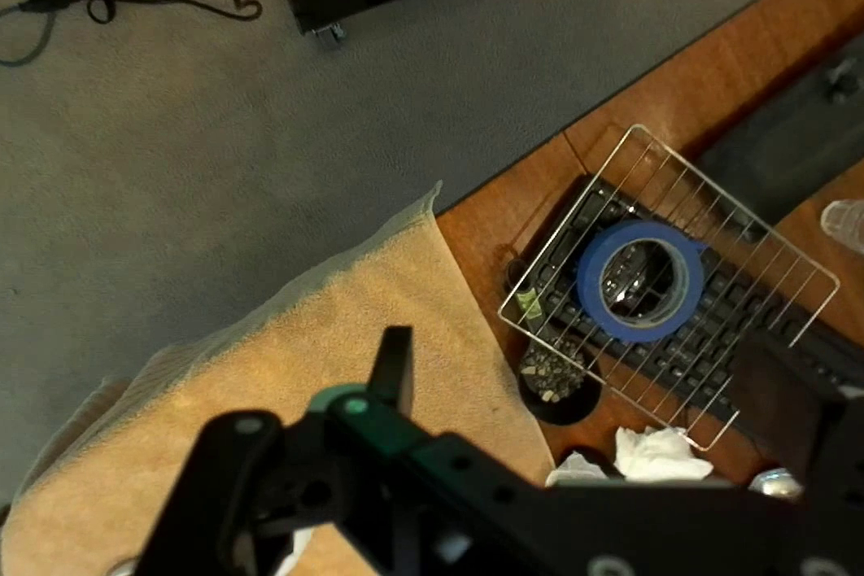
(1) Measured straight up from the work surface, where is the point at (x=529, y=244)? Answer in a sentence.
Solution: Its height is 0cm.
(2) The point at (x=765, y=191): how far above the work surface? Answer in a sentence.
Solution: It's 2cm up.
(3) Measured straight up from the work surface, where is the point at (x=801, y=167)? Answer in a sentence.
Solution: It's 2cm up.
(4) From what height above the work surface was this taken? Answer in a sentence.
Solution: It's 56cm up.
